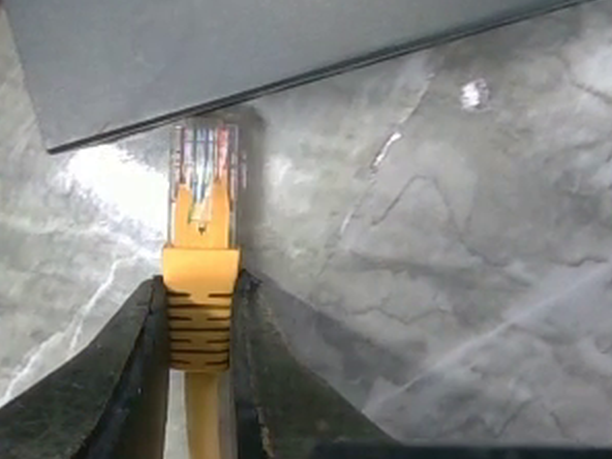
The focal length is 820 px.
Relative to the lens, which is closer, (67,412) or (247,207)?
(67,412)

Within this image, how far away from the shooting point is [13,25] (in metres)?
0.12

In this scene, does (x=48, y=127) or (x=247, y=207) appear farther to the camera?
(x=247, y=207)

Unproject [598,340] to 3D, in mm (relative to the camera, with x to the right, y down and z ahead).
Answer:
(49, 19, 143)

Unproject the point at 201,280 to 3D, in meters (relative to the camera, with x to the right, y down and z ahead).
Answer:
(-0.018, 0.009, 0.138)

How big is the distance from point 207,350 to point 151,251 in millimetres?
24

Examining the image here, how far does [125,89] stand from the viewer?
0.404 feet

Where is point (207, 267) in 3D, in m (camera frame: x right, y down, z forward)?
(-0.017, 0.006, 0.137)

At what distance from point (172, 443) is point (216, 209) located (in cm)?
5.1

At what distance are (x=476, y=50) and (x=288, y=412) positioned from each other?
0.252 feet

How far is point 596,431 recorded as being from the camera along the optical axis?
5.75 inches

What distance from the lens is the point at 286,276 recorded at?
0.15 metres

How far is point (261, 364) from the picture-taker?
0.332ft

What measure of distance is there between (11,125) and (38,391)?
7.8 centimetres

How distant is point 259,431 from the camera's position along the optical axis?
0.08m

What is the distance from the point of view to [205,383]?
14.3cm

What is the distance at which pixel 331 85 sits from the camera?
142 millimetres

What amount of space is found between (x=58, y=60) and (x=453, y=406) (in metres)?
0.09

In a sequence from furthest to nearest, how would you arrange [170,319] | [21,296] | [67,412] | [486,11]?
[21,296], [170,319], [486,11], [67,412]

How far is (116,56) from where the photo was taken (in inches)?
4.81

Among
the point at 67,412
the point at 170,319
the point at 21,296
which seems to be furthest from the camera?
the point at 21,296

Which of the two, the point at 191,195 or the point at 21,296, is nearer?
the point at 191,195

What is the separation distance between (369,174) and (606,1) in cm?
4.7
